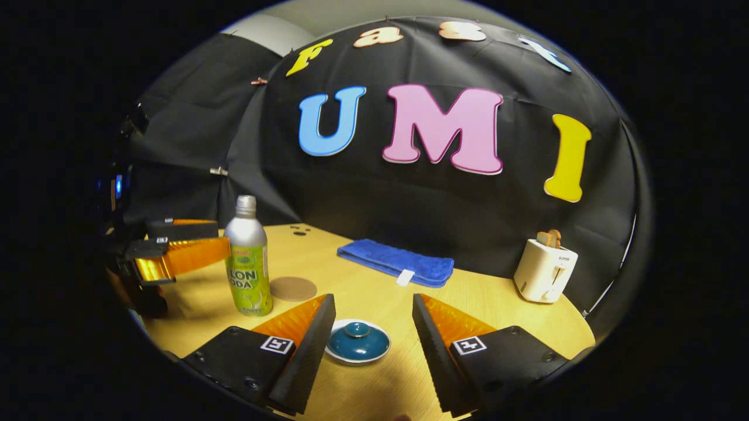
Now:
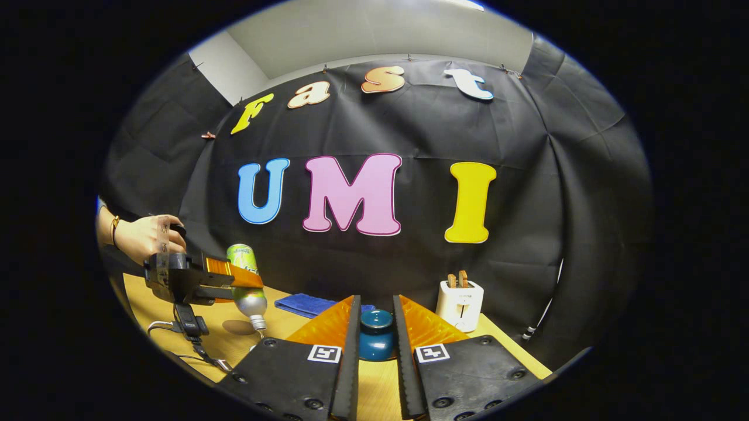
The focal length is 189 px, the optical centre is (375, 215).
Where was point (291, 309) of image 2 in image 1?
[358, 258]
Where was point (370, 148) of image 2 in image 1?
[465, 82]
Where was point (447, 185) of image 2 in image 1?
[549, 133]
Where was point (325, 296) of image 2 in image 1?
[396, 243]
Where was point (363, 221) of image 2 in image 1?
[459, 154]
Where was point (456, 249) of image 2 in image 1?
[550, 204]
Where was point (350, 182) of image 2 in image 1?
[444, 111]
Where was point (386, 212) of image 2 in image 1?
[487, 147]
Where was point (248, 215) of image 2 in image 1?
[312, 146]
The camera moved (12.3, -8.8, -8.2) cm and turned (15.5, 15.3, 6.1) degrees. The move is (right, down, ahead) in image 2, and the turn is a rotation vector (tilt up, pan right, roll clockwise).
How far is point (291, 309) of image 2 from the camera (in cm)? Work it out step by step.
Same point in image 1: (358, 258)
Lens distortion: too large to triangulate
Estimated depth ~ 53.5 cm
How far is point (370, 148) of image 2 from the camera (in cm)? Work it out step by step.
Same point in image 1: (465, 82)
Lens distortion: too large to triangulate
Estimated depth ~ 64.3 cm
